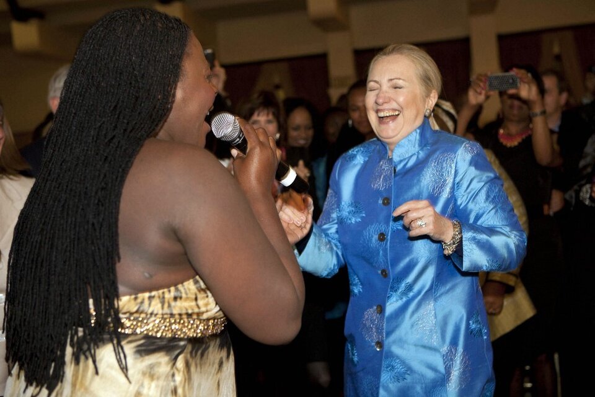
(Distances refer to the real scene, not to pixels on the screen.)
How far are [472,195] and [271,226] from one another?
0.77 m

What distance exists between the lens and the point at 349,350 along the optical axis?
2.03 m

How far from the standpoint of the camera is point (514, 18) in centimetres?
945

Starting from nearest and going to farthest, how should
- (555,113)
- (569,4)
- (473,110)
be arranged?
1. (473,110)
2. (555,113)
3. (569,4)

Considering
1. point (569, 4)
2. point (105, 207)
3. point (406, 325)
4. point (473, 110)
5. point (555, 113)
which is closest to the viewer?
point (105, 207)

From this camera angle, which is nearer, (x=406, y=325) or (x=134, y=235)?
(x=134, y=235)

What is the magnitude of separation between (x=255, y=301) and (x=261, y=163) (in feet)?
1.04

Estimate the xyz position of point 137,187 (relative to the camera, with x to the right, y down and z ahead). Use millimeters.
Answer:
(-285, -19, 1177)

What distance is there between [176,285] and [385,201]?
0.88 metres

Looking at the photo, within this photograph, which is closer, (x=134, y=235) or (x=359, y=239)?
(x=134, y=235)

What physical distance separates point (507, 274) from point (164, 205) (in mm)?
1940

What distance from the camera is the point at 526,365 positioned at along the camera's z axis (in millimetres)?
3545

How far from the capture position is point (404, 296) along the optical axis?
1.89m

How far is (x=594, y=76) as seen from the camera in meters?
4.72

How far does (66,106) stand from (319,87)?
9.38 meters

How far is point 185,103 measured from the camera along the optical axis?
1274 millimetres

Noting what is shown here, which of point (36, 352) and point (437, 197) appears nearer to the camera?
point (36, 352)

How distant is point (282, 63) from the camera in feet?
34.7

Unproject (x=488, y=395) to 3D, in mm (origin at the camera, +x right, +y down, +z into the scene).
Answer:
(560, 578, 1937)

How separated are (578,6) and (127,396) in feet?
31.6

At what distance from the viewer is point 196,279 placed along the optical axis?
1.28 metres

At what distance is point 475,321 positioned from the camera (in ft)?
6.25

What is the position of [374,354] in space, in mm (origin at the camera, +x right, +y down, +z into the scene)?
(226, 456, 1930)
